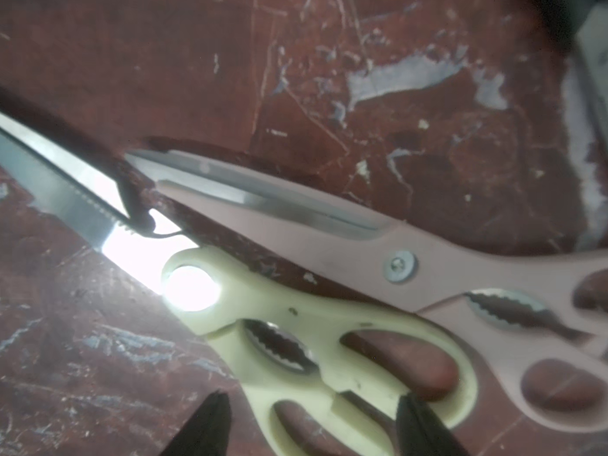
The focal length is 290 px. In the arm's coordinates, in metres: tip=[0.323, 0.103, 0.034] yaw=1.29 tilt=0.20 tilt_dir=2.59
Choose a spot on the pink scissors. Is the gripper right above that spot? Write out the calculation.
Pink scissors: pixel (352, 245)
Going straight down, the gripper lands at: (311, 373)
Error right in the picture ≈ 0.012 m
Error up in the picture ≈ 0.047 m
Picture right, in the arm's axes = (cos(yaw), sin(yaw)) = (cos(1.29), sin(1.29)) = (0.277, 0.961)
Picture up, in the arm's axes = (-sin(yaw), cos(yaw)) = (-0.961, 0.277)
Move = error right × picture right + error up × picture up = 0.012 × (0.277, 0.961) + 0.047 × (-0.961, 0.277) = (-0.042, 0.025) m
New position = tip + move = (0.323, 0.103) + (-0.042, 0.025) = (0.281, 0.128) m
Distance to move = √((-0.042)² + 0.025²) = 0.049 m
Lined up (within 0.02 m)? 0.049 ≥ 0.02, so no
